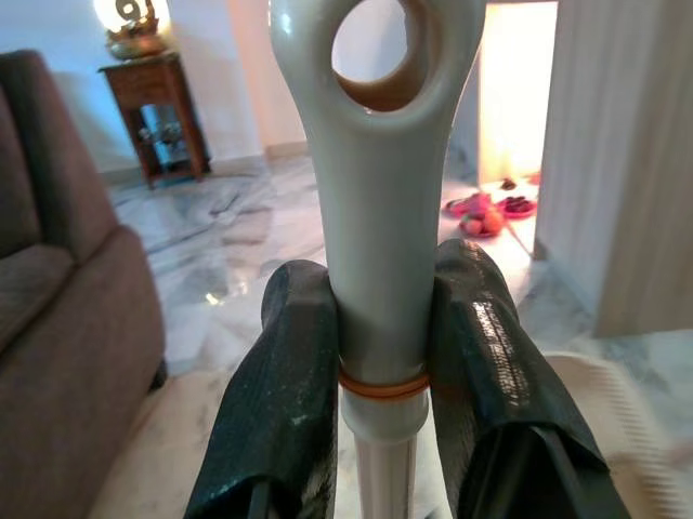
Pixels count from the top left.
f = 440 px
The brown sofa near (64, 324) nearer to the lens than the broom handle near (374, 195)? Format: JSON
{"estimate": false}
Which one's nearer, pixel (561, 70) or pixel (640, 70)? Format: JSON
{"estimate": "pixel (640, 70)"}
What's the 3D distance the broom handle near (374, 195) to the brown sofa near (64, 324), in m? Format: JSON
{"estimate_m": 0.900}
From the camera, how far is pixel (556, 119), in m? Format: JSON
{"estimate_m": 1.161}
